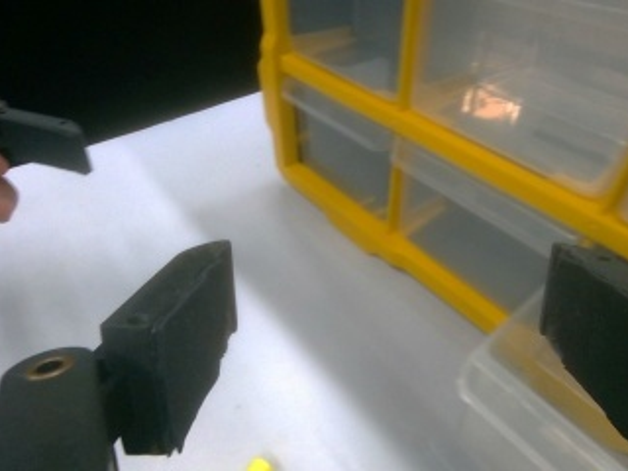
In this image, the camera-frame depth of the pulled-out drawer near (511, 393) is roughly 136 mm.
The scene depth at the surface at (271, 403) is 246 mm.
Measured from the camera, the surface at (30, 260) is 341 mm away.
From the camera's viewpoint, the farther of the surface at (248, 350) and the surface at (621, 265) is the surface at (248, 350).
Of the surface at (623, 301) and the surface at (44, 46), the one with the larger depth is the surface at (44, 46).
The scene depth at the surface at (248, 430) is 236 mm.
